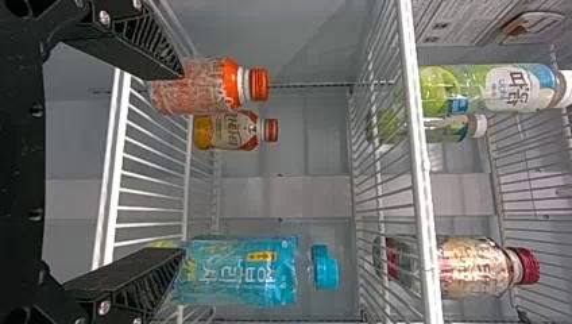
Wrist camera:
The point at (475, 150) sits 0.62 meters from the camera.
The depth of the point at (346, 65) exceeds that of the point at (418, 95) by 0.26 meters.
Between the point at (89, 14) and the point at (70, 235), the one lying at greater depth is the point at (70, 235).
